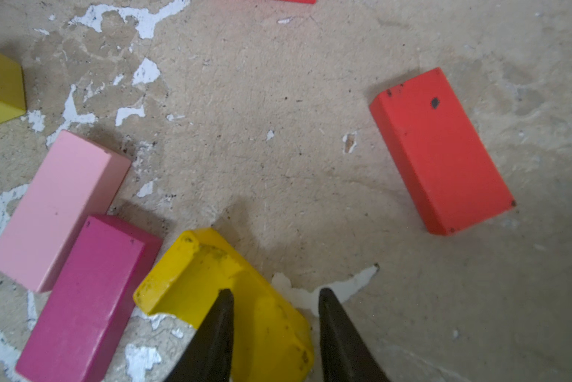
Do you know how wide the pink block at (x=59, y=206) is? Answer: roughly 3.0 cm
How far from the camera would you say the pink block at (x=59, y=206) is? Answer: roughly 10.8 cm
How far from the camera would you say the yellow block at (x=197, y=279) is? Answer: roughly 9.4 cm
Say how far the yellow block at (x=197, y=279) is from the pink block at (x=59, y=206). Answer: roughly 7.0 cm
